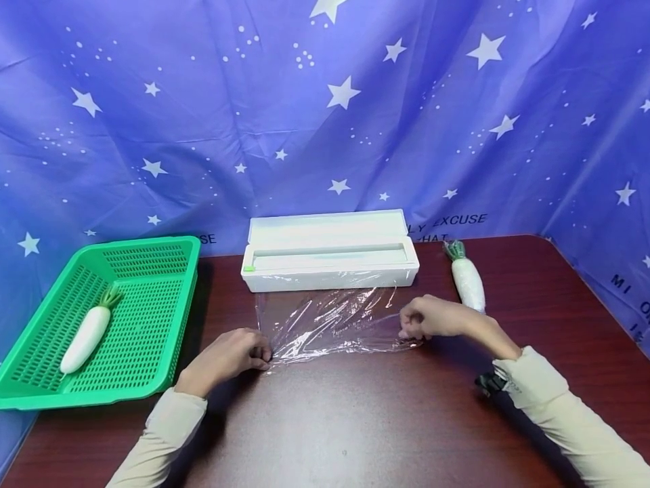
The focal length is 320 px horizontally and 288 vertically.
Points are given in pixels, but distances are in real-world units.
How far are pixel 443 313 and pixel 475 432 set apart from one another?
192 millimetres

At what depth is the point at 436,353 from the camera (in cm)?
55.6

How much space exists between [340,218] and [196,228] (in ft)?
1.059

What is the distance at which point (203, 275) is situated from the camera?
0.702 metres

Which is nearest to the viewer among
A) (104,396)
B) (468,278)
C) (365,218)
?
(104,396)

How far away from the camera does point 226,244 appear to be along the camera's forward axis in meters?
0.737

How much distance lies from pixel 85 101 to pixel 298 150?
33.3cm

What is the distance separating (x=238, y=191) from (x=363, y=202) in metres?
0.263

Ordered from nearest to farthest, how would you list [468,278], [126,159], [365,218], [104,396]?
1. [104,396]
2. [126,159]
3. [468,278]
4. [365,218]

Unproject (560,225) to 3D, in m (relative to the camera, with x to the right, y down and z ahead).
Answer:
(0.496, -0.044, 0.695)

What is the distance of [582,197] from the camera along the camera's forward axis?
2.096 feet

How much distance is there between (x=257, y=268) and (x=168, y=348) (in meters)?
0.219

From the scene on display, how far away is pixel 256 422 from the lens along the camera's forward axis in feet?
1.591

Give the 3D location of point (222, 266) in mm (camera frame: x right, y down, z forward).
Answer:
(-238, 58, 714)

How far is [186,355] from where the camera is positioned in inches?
21.90

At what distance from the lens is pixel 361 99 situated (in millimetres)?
477

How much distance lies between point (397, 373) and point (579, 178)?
53.9 centimetres

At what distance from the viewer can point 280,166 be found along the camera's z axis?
56.1cm

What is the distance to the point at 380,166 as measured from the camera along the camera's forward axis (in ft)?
2.037

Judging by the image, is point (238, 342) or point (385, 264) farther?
point (385, 264)

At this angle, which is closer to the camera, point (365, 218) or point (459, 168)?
point (459, 168)

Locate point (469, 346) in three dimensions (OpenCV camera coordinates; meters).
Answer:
(0.250, 0.197, 0.563)

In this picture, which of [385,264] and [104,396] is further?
[385,264]
